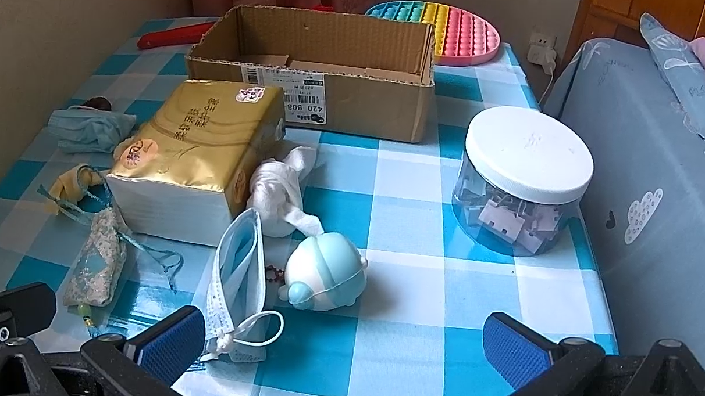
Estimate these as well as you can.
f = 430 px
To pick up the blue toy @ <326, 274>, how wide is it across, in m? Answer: 0.049
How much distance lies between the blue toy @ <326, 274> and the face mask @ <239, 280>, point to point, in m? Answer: 0.050
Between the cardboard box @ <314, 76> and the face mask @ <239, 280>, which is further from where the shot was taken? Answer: cardboard box
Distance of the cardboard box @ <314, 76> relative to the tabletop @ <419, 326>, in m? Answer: 0.223
